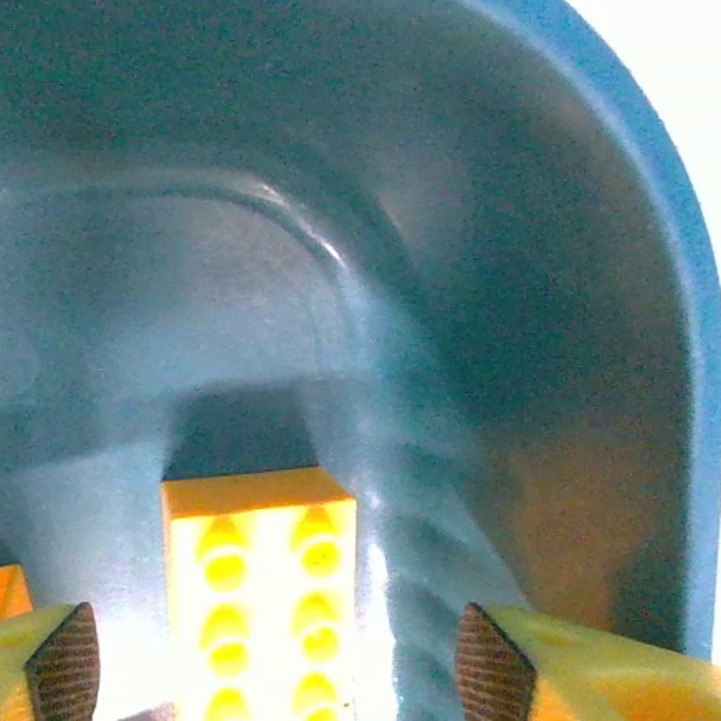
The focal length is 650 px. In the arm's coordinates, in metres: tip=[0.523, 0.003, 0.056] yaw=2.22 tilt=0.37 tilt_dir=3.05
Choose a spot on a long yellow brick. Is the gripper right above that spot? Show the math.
Long yellow brick: pixel (258, 572)
Going straight down, the gripper lands at: (255, 591)
Offset right in the picture ≈ 0.000 m
Offset up in the picture ≈ 0.004 m
Picture right, in the arm's axes = (cos(yaw), sin(yaw)) = (cos(2.22), sin(2.22)) = (-0.605, 0.797)
Picture up, in the arm's axes = (-sin(yaw), cos(yaw)) = (-0.797, -0.605)
Move = offset right × picture right + offset up × picture up = 0.000 × (-0.605, 0.797) + 0.004 × (-0.797, -0.605) = (-0.003, -0.002) m
New position = tip + move = (0.523, 0.003) + (-0.003, -0.002) = (0.520, 0.001) m
Distance to move = √((-0.003)² + (-0.002)²) = 0.004 m
Lined up (within 0.02 m)? 0.004 < 0.02, so yes
